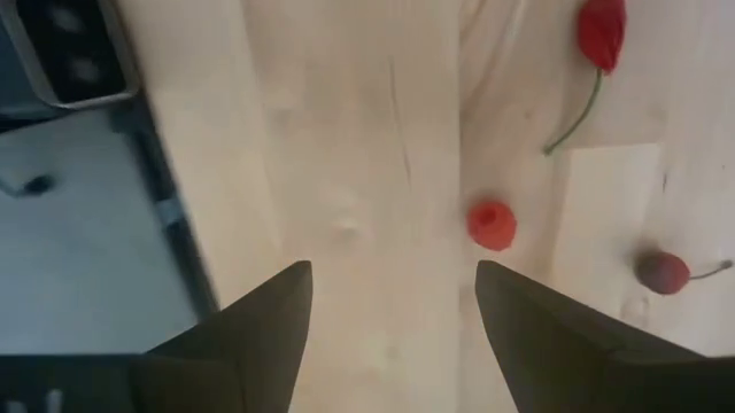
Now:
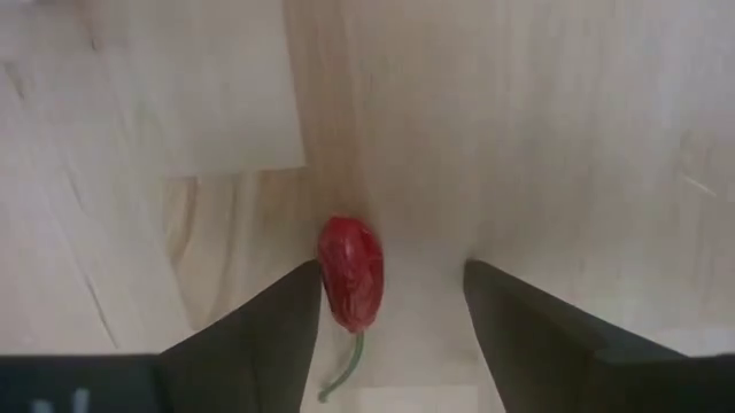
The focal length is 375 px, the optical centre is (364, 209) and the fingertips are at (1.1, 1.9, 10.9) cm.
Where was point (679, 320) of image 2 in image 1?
out of view
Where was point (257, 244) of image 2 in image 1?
[528, 23]
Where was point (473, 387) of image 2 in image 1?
[657, 146]
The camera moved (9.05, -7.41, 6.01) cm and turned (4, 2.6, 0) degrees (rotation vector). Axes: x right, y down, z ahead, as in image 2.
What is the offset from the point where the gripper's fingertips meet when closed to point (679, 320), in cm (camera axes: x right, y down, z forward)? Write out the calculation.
Match in image 1: out of view, so can't triangulate
Depth: about 10.7 cm
Right of the camera = (x - centre x) * depth / focal length = (679 - 364) * 10.7 / 375 = 9.0 cm
Down from the camera = (y - centre y) * depth / focal length = (320 - 209) * 10.7 / 375 = 3.2 cm
From the fingertips = (right, down, depth) - fingertips = (9.0, 3.2, 10.7) - (1.1, 1.9, 10.9) = (7.9, 1.3, -0.2) cm
If I closed now, would that point be between the fingertips? no
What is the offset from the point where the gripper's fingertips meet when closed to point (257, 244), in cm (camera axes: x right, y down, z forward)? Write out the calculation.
Match in image 1: (528, 23)
Lens distortion: small
With the camera's turn undone = (528, 23) rotated by (-4, -2.6, 0) degrees = (503, 58)
Disparity in x = 503 - 257 = 246 px
Pixels from centre = 503 - 364 = 139 px
Depth = (focal length * move right - pixels from centre * move ahead) / disparity = (375 * 9.05 - 139 * 6.01) / 246 = (3393.75 - 835.39) / 246 = 2558.36 / 246 = 10.4 cm
Right of the camera = (x - centre x) * depth / focal length = (257 - 364) * 10.4 / 375 = -3.0 cm
Down from the camera = (y - centre y) * depth / focal length = (244 - 209) * 10.4 / 375 = 1.0 cm
From the fingertips = (right, down, depth) - fingertips = (-3.0, 1.0, 10.4) - (1.1, 1.9, 10.9) = (-4.1, -0.9, -0.5) cm
If I closed now, would that point be between the fingertips? maybe
